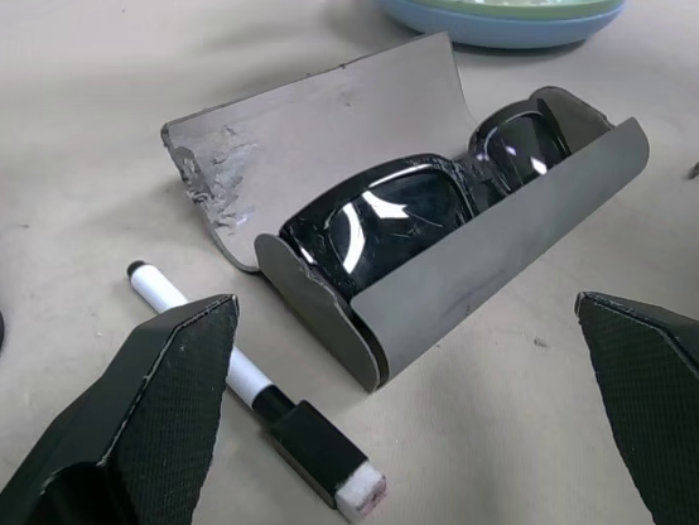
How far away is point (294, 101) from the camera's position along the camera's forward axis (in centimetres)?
21.3

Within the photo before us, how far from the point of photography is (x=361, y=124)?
0.755 ft

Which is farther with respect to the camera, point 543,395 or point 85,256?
point 85,256

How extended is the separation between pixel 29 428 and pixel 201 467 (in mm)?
88

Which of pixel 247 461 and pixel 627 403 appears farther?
pixel 247 461

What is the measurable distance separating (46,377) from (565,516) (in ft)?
0.500

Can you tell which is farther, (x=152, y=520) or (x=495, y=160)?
(x=495, y=160)

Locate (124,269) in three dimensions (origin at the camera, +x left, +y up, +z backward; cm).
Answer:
(8.2, -0.3, -18.4)

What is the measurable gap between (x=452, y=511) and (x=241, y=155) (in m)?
0.149

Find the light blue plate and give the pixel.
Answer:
(516, 28)

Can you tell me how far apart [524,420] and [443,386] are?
2.5 cm

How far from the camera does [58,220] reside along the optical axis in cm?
20.5

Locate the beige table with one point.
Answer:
(75,112)

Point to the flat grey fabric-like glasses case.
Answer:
[464,278]

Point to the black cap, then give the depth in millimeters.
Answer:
[318,446], 124 millimeters

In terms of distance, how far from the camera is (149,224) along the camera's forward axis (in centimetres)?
20.2

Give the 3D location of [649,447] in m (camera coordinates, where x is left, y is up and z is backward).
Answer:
(-0.047, -0.029, -0.076)

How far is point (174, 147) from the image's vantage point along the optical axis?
18.6cm

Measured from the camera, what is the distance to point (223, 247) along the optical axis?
0.191 meters

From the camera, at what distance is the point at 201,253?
0.624 ft

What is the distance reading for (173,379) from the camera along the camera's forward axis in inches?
2.87
